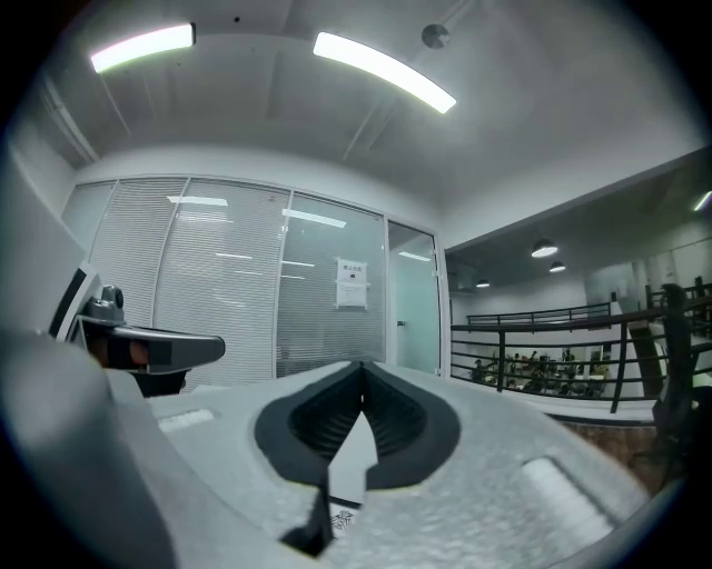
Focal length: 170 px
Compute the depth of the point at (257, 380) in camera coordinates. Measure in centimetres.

121.1 centimetres.

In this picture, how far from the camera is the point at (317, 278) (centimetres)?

162.3 centimetres.

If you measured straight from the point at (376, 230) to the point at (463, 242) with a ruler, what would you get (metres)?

1.374 metres.

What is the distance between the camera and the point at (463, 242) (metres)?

2.266 metres.

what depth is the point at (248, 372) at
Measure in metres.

1.190 metres.

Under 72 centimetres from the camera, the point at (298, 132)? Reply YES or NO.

NO.

